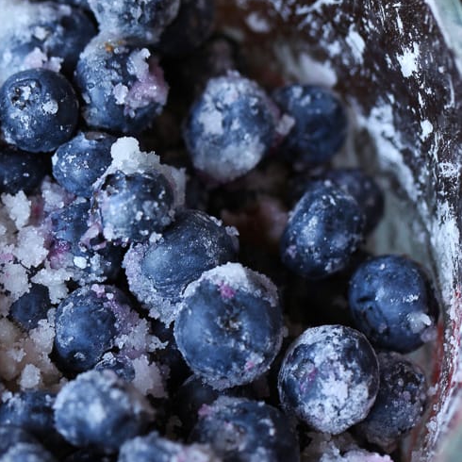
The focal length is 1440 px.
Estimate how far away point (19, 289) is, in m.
0.200
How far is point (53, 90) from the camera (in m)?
0.201
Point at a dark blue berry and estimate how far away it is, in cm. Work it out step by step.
Location: (329, 378)
Opposite edges: (319, 429), (339, 324)
Span in pixels = sqrt((339 - 319)^2 + (429 - 324)^2) = 107 px
Actual span: about 1.4 cm
Distance from the camera = focal length * actual span / span in pixels = 1440 * 1.4 / 107 = 18.8 cm
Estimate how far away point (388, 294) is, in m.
0.207
